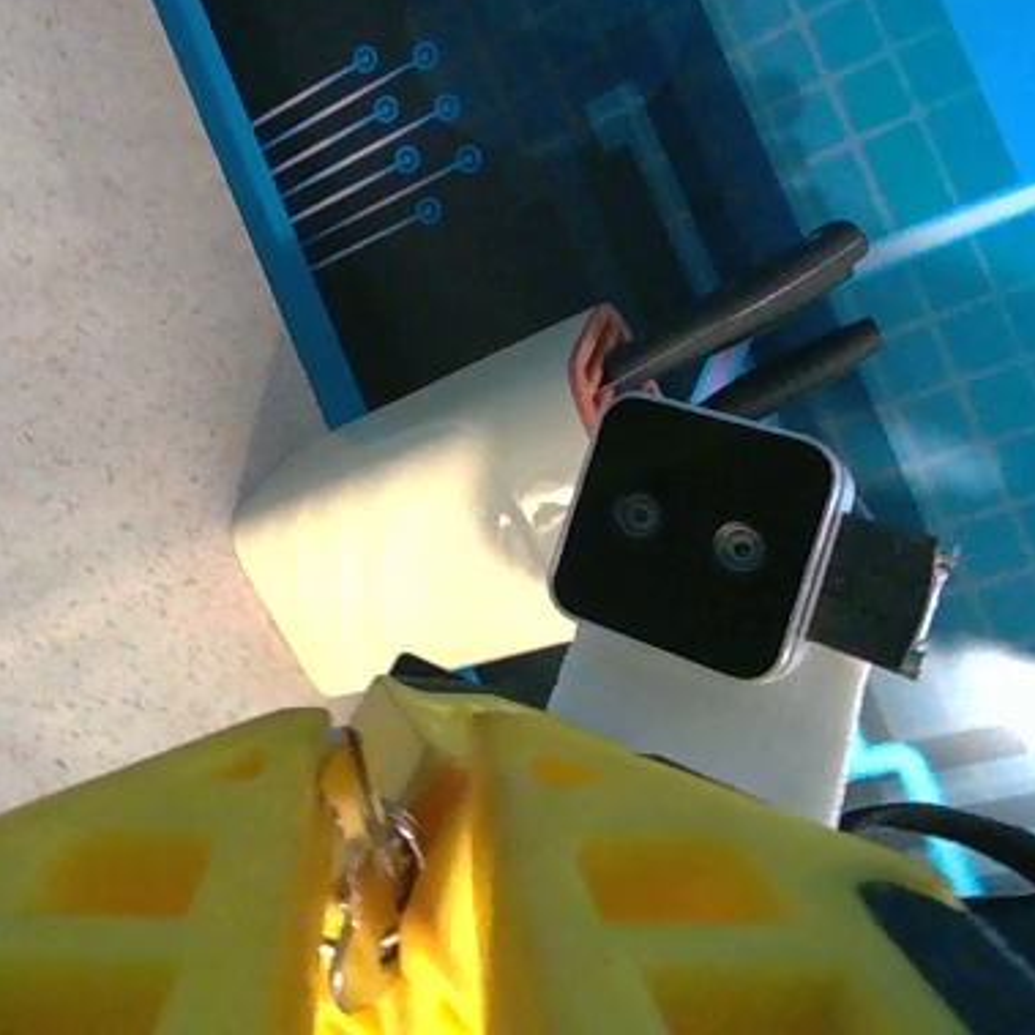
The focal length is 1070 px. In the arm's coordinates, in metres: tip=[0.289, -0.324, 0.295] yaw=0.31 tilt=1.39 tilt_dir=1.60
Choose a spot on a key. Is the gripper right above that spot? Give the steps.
Key: pixel (364, 886)
Going straight down, the gripper lands at: (360, 779)
Gap right in the image ≈ 0.005 m
Gap up in the image ≈ -0.007 m
Image right, in the arm's axes = (cos(yaw), sin(yaw)) = (cos(0.31), sin(0.31)) = (0.952, 0.305)
Image up, in the arm's axes = (-sin(yaw), cos(yaw)) = (-0.305, 0.952)
Move = gap right * image right + gap up * image up = 0.005 * (0.952, 0.305) + (-0.007) * (-0.305, 0.952) = (0.007, -0.005) m
Target = tip + move = (0.289, -0.324) + (0.007, -0.005) = (0.296, -0.329) m
Length of the move = sqrt(0.007^2 + (-0.005)^2) = 0.009 m
Lined up (within 0.02 m)? 0.009 < 0.02, so yes
